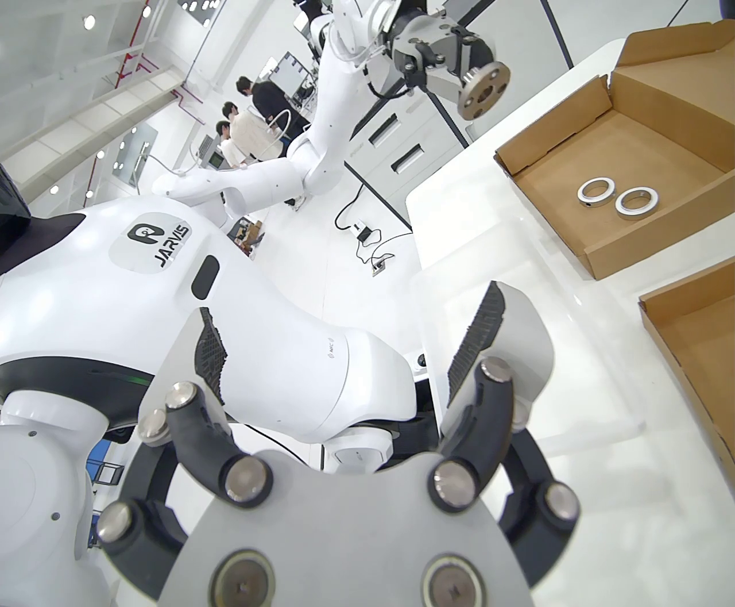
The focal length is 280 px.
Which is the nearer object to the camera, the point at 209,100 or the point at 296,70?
the point at 296,70

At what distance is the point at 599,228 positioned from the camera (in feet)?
1.276

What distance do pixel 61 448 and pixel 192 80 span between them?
676.8 centimetres

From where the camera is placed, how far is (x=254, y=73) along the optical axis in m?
4.685

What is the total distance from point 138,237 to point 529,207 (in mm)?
602

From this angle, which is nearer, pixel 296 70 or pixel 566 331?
pixel 566 331

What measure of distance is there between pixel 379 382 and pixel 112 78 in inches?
281.96

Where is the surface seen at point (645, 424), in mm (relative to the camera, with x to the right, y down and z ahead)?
(306, 136, 264)

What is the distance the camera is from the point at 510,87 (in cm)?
79.2

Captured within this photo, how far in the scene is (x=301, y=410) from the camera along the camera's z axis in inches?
16.79

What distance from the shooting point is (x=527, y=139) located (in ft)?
1.636

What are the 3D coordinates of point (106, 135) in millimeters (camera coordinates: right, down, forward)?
(-3972, -2548, 4168)

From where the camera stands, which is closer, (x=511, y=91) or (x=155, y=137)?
(x=511, y=91)

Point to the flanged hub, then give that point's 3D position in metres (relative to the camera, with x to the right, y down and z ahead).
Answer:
[485,88], at (0.125, -0.198, 0.252)

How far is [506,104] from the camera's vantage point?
0.828 meters

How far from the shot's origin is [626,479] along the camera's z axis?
255mm

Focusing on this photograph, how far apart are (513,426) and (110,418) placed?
1.271 feet

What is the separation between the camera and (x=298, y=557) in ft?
0.157
